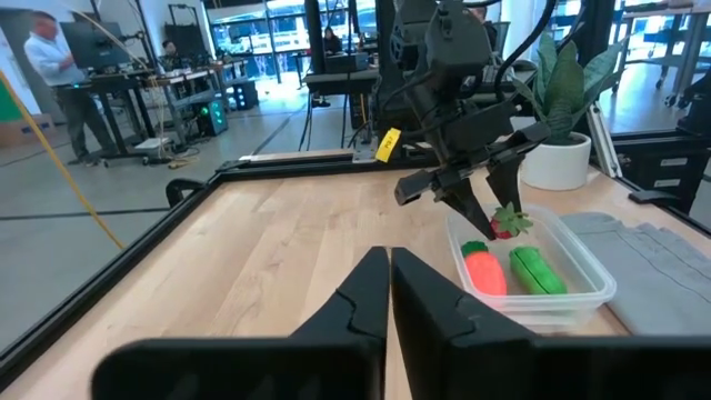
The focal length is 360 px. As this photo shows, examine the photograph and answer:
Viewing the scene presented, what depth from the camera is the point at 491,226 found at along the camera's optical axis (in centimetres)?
38.6

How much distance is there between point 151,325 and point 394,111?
50.8 cm

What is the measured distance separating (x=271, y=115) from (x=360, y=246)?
5050 mm

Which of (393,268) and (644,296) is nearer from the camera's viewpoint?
(393,268)

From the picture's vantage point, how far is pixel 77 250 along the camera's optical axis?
2.350m

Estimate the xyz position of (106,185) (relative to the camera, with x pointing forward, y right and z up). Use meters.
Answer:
(3.501, -2.480, 0.183)

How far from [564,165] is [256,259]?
483 mm

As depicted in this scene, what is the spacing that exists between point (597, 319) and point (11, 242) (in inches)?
137.95

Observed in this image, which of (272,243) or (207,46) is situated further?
(207,46)

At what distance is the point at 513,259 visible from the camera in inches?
15.00

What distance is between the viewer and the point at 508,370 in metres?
0.041

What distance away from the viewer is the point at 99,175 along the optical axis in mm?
3836

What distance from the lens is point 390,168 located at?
72.9cm

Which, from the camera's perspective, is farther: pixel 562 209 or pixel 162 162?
pixel 162 162

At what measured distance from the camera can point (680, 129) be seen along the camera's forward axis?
70.4 cm

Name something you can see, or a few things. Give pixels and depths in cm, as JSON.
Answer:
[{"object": "tupperware", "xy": [556, 306], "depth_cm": 28.1}]

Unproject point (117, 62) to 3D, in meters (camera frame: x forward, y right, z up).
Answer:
(3.733, -2.531, 1.477)

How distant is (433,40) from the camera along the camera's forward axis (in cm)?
33.6
